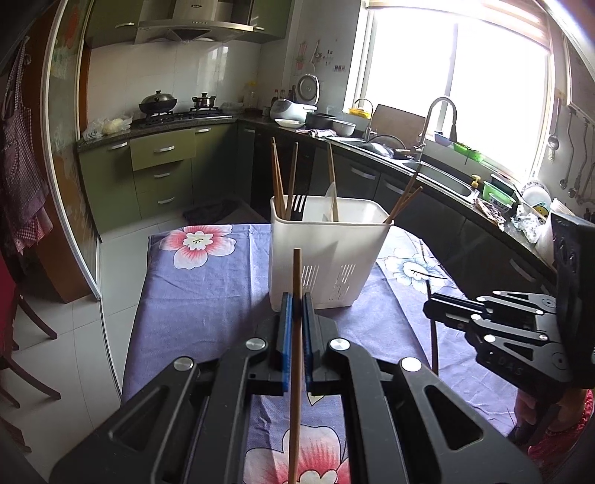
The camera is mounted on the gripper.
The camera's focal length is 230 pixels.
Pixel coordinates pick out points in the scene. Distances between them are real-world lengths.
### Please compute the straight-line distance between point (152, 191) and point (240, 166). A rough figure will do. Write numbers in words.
seventy-four centimetres

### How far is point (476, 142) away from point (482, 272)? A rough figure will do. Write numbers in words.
eighty-nine centimetres

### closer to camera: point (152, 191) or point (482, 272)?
point (482, 272)

